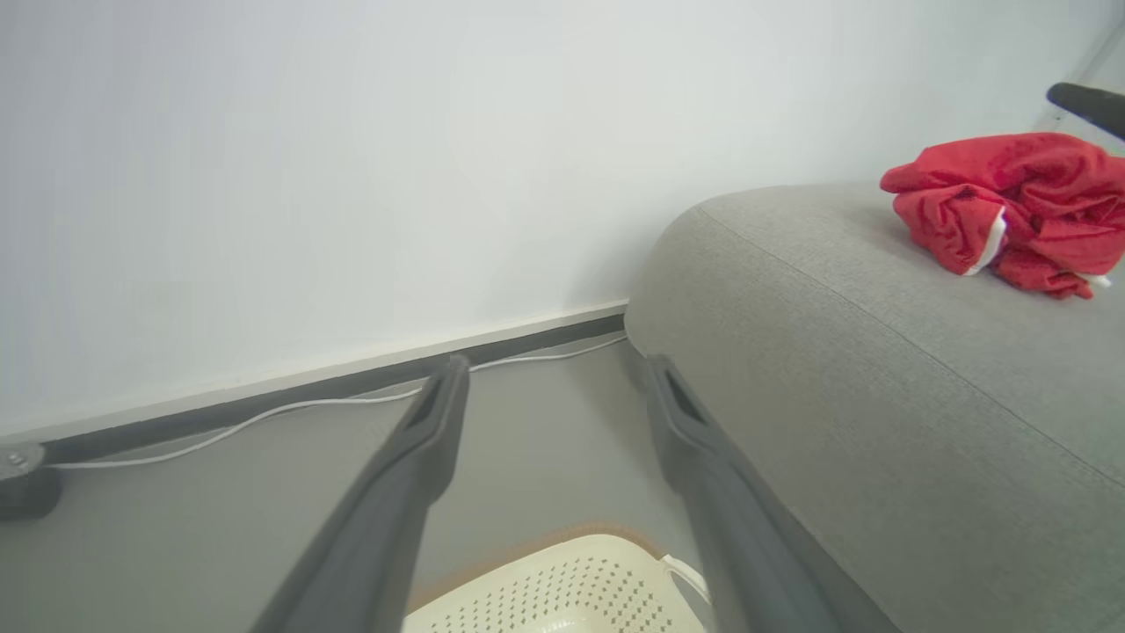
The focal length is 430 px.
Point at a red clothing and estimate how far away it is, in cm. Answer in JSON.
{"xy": [1012, 206], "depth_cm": 39.3}
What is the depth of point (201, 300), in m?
0.490
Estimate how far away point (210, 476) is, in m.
0.531
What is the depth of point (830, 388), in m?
0.418
